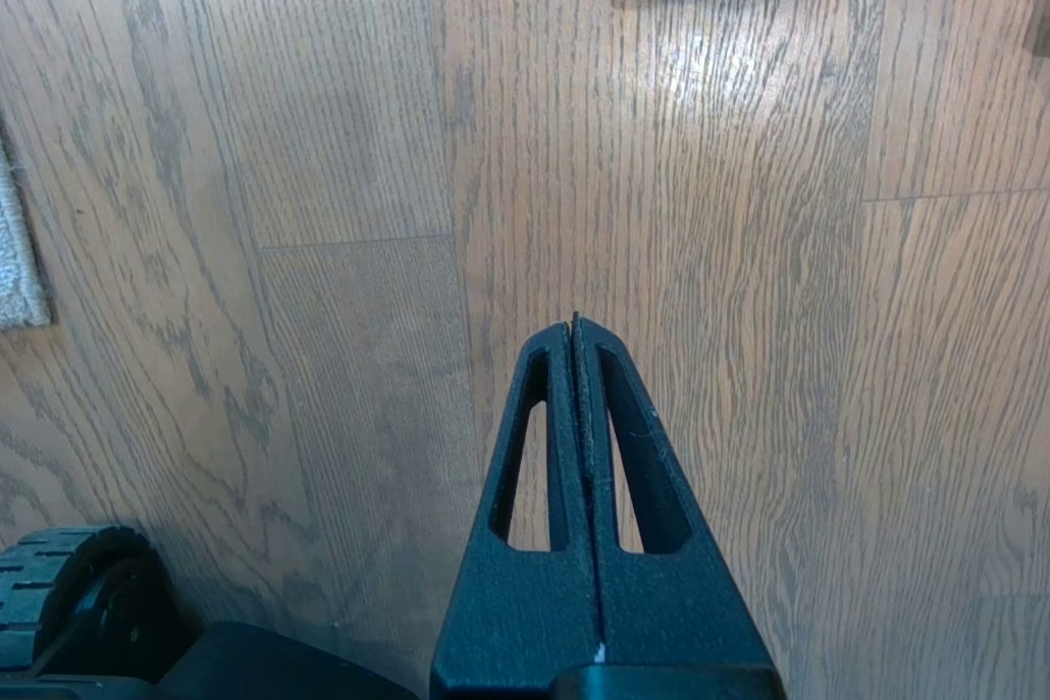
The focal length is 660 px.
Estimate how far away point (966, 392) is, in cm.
44.3
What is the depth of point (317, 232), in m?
0.410
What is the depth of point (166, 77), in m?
0.380
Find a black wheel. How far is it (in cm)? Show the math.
Position in the image: (33, 587)
Edges: (0, 555), (66, 624)
Size in pixels = sqrt((66 - 0)^2 + (624 - 555)^2) = 95 px
Real size: about 6.2 cm
Depth = focal length * real size / size in pixels = 660 * 6.2 / 95 = 43.1 cm
